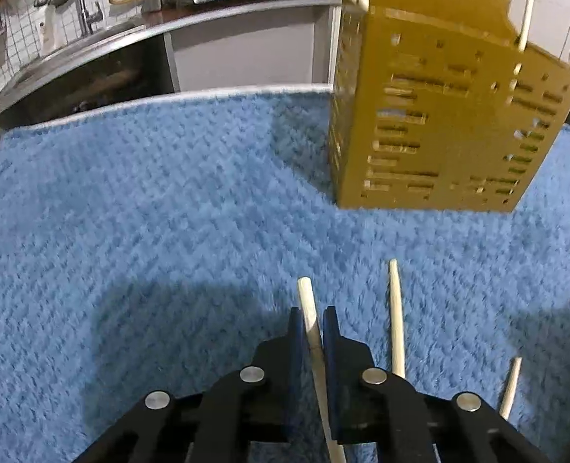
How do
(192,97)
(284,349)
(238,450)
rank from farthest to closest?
(192,97), (284,349), (238,450)

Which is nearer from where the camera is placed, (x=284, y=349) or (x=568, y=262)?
(x=284, y=349)

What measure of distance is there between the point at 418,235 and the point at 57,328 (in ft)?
0.800

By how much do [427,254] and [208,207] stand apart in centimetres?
14.7

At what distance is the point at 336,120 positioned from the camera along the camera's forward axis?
196mm

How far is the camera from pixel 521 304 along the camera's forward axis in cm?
14.9

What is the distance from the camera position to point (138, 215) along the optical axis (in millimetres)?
202

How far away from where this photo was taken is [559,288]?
6.02 inches

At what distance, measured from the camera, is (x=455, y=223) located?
19.2cm

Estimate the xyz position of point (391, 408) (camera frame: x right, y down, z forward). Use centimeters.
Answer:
(2.4, 4.2, 6.0)

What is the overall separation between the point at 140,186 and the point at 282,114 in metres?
0.145

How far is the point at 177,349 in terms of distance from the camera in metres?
0.144

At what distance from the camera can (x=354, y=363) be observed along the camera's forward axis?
82mm

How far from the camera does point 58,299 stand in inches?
6.28

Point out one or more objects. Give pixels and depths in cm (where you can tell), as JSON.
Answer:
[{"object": "yellow slotted utensil holder", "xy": [445, 120], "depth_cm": 14.5}, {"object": "pale chopstick", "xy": [312, 317]}, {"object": "blue mat", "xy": [139, 223], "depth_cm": 19.7}]

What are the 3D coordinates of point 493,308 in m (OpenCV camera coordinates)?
(0.126, 0.046, 0.150)

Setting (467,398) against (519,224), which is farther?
(519,224)

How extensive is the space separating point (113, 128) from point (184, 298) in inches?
9.25
